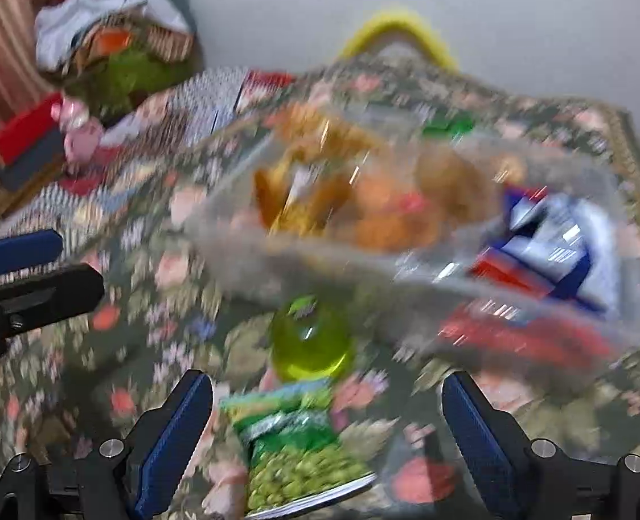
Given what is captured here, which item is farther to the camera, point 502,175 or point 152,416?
point 502,175

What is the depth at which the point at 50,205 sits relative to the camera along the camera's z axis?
64.2cm

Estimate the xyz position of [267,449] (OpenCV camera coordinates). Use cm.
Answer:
(-2.3, 8.2, 13.7)

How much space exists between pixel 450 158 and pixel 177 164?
29.2 centimetres

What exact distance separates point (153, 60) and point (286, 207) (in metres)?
1.456

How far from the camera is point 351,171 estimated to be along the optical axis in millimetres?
183

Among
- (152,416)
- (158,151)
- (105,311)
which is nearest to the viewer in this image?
(152,416)

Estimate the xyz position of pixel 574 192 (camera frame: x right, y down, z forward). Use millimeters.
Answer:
(199, -58, 221)

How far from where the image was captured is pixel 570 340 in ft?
0.425

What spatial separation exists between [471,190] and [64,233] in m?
0.653

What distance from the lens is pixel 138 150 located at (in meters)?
0.760

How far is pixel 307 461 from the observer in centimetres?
13.0

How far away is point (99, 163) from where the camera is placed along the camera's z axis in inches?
30.42

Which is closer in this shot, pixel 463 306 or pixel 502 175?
pixel 463 306

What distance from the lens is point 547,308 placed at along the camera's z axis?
12.5 centimetres

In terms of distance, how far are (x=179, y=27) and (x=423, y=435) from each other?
1589mm

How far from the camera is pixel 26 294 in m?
0.090

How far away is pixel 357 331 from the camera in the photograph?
0.671 ft

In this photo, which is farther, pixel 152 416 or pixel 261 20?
pixel 261 20

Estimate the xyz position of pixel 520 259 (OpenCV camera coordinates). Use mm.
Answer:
(97, -2, 151)

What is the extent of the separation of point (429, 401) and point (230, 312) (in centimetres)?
14.3

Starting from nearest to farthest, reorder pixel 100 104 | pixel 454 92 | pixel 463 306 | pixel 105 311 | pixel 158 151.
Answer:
1. pixel 463 306
2. pixel 105 311
3. pixel 454 92
4. pixel 158 151
5. pixel 100 104

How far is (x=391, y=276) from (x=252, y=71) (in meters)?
0.861
